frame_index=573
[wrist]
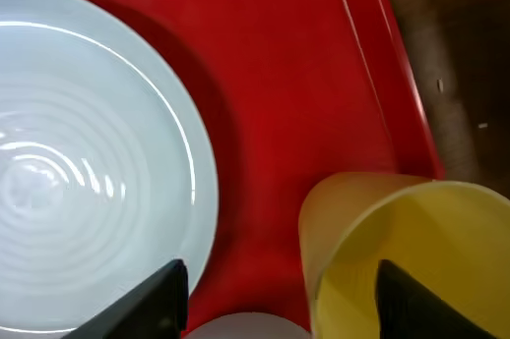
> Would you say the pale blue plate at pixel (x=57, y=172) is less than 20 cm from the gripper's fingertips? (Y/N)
Y.
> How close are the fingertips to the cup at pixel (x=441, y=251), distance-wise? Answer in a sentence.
From the fingertips, the distance to the cup at pixel (x=441, y=251) comes to 7.9 cm.
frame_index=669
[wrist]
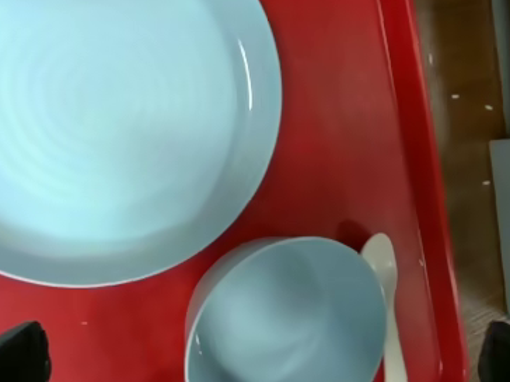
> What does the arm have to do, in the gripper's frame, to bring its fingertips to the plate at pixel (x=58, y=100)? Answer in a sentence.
From the current fingertip position, the plate at pixel (x=58, y=100) is reached by moving 10.1 cm left, 1.3 cm up and 14.3 cm forward.
